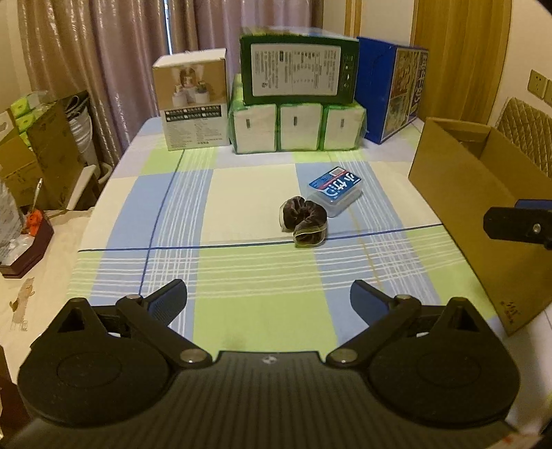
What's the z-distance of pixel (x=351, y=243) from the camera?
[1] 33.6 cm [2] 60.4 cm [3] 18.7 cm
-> 1
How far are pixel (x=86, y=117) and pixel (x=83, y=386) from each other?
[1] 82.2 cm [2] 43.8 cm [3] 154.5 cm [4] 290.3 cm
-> 3
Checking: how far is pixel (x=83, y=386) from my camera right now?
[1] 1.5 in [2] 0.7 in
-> 1
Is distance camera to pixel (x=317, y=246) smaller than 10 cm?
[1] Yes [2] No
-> 2
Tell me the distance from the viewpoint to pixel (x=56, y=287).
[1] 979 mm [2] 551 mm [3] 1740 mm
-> 2
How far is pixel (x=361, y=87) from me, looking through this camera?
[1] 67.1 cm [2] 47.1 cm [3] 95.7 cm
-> 2
